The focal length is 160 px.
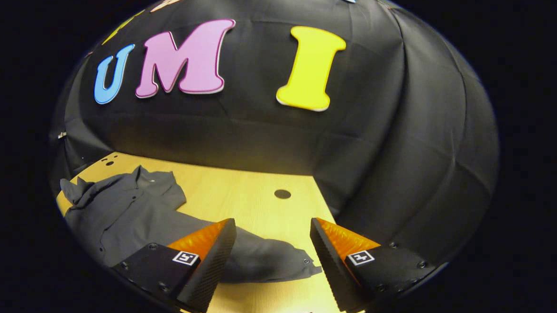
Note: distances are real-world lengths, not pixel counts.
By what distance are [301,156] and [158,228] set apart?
506mm

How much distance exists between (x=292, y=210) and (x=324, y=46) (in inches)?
20.98

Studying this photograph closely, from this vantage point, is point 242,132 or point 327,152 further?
point 327,152

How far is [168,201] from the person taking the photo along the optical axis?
30.8 centimetres

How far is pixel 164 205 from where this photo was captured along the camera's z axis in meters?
0.289

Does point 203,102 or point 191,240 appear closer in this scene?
point 191,240

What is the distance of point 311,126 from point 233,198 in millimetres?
342

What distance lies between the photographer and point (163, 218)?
25.0cm

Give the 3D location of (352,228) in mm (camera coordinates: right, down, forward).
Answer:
(301, 322, 489)

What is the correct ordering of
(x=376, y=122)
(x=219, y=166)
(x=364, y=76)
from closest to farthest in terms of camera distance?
(x=364, y=76) < (x=376, y=122) < (x=219, y=166)

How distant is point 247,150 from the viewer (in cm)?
51.3

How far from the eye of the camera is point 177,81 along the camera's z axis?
0.330m

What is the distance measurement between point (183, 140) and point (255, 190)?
0.331m

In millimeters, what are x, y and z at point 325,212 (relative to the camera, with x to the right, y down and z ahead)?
(136, 180, 392)

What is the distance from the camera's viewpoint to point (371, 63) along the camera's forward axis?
1.062 ft

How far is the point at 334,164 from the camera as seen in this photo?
1.778 feet

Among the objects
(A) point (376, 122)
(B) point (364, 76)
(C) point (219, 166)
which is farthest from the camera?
(C) point (219, 166)

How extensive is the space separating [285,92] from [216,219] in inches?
16.61

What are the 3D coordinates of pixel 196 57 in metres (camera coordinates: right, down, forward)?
(-0.230, -0.327, 0.296)

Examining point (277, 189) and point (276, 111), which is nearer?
point (276, 111)

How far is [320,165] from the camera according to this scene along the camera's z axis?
0.564 metres

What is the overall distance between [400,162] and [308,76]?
412mm

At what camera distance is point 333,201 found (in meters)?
0.595
